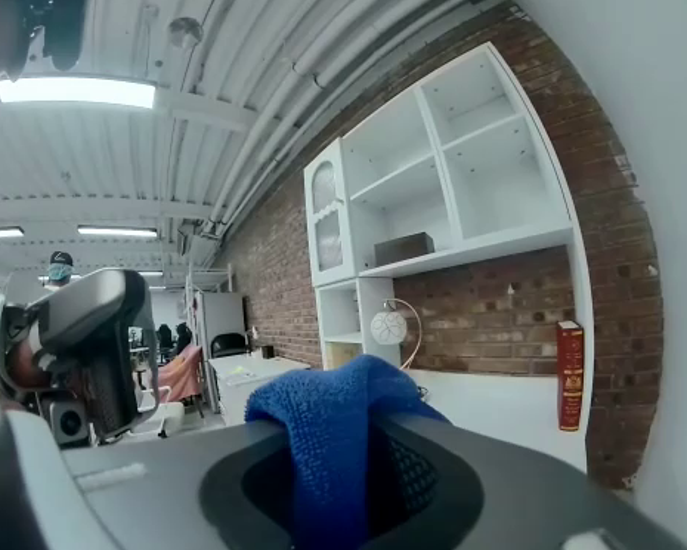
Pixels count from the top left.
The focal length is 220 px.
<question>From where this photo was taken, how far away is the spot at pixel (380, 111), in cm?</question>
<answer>80.8 centimetres</answer>
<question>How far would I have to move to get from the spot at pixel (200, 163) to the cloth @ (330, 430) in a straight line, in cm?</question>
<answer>306.7 centimetres</answer>
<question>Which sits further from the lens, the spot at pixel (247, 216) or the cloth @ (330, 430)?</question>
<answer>the spot at pixel (247, 216)</answer>
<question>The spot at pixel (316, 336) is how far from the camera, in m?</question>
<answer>1.621 metres</answer>
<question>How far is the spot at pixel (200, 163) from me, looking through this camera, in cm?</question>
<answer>224.9 centimetres</answer>
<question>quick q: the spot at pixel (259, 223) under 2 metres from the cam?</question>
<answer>no</answer>
